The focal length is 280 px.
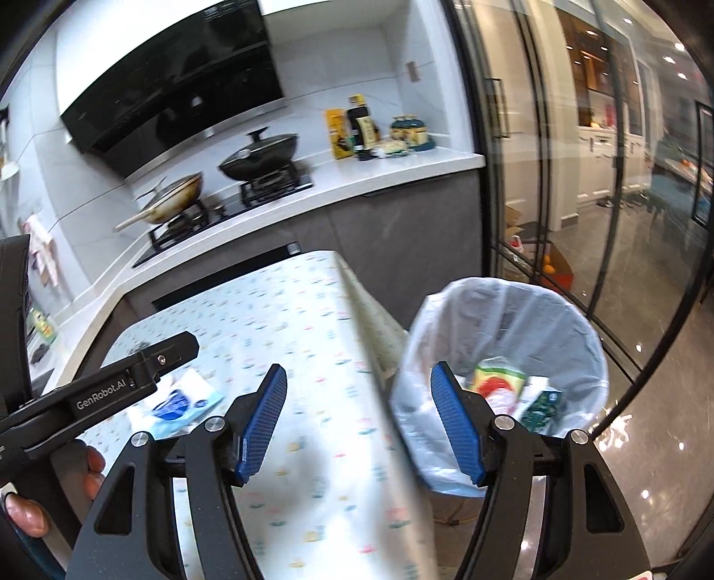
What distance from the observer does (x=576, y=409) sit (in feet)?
0.753

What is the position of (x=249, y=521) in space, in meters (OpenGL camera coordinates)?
(-0.105, -0.211, -0.185)

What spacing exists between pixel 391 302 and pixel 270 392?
3.044ft

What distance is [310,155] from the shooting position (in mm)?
1161

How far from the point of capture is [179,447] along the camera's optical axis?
6.6 centimetres

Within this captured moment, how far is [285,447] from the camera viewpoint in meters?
0.248

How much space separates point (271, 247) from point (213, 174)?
0.685m

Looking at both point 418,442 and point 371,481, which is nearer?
point 371,481

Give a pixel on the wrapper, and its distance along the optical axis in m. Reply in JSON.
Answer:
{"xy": [179, 404], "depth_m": 0.286}

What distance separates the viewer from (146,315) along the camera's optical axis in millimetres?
808

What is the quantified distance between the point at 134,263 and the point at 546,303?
1307 millimetres

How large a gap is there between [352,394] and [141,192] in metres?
1.481

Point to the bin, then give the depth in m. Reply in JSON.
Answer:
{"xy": [513, 321], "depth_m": 0.375}

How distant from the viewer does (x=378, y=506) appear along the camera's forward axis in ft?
0.603

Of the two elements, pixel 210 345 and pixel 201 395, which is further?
pixel 210 345

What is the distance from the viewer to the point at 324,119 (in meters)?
1.072

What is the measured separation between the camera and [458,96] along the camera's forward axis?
67.9 cm

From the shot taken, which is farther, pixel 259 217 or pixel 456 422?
pixel 259 217

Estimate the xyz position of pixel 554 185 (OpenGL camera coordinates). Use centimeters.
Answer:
(52.5, 30.7, -56.0)
